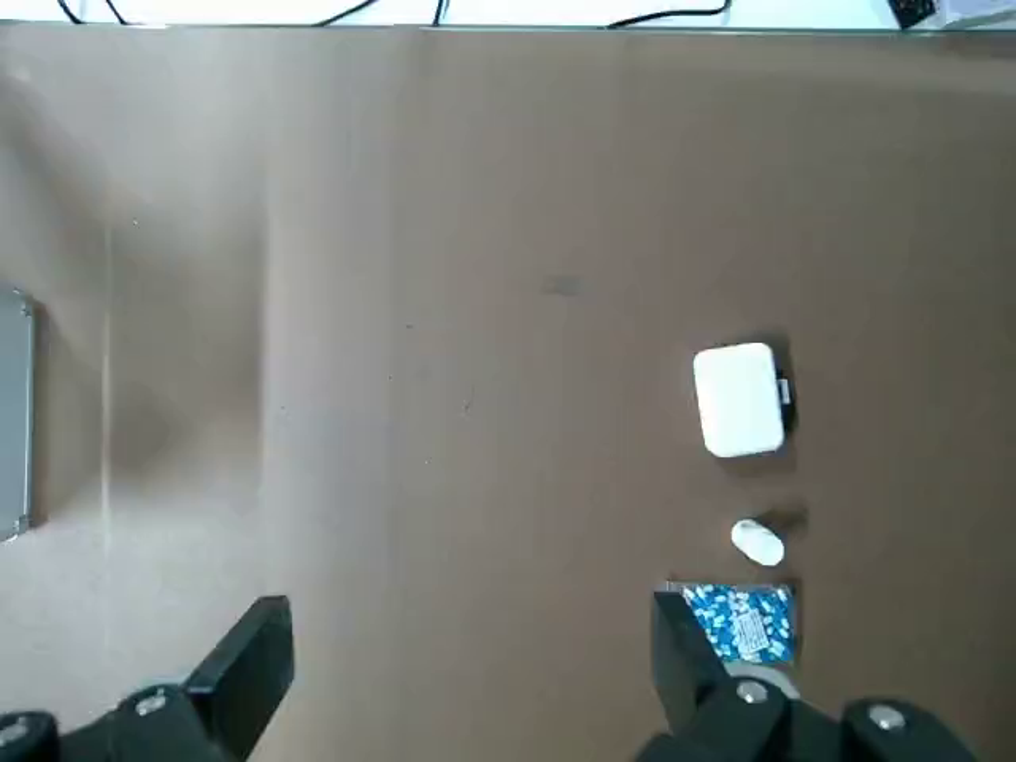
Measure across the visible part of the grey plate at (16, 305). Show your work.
Physical span ≈ 24.3 cm
Opposite edges: (17, 292), (17, 534)
Span in the image = 534 - 292 = 242 px
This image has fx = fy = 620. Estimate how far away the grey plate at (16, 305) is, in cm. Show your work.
Depth = focal length × physical span / span in the image = 620 × 24.3 / 242 = 62.3 cm
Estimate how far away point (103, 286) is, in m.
0.626
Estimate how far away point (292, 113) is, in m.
0.622
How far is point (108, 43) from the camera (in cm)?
61.9
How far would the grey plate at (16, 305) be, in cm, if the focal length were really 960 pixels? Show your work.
Depth = focal length × physical span / span in the image = 960 × 24.3 / 242 = 96.4 cm
